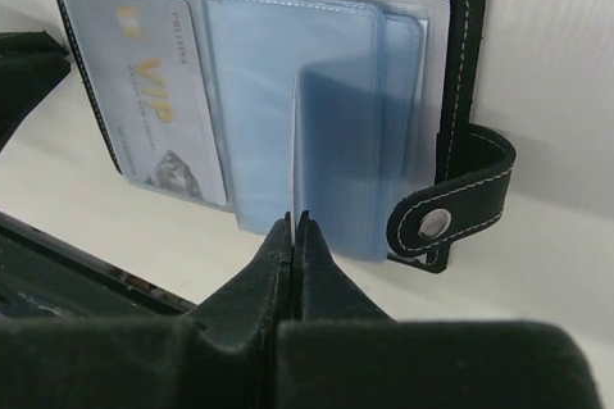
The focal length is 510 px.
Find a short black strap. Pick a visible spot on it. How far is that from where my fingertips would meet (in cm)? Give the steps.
Where the fingertips would meet: at (298, 229), depth ≈ 14.9 cm
Short black strap: at (445, 212), depth ≈ 13.0 cm
Ahead = object depth - fingertip depth = 13.0 - 14.9 = -1.9 cm
Right of the fingertips ≈ 3.9 cm
Down from the fingertips ≈ -0.7 cm
Distance = √(ahead² + right² + down²) = √((-1.9)² + 3.9² + (-0.7)²) = 4.4 cm
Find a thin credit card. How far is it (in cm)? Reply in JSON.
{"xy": [133, 32], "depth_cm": 17.5}
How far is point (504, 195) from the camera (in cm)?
14.0
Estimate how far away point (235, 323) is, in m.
0.075
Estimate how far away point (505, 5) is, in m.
0.125
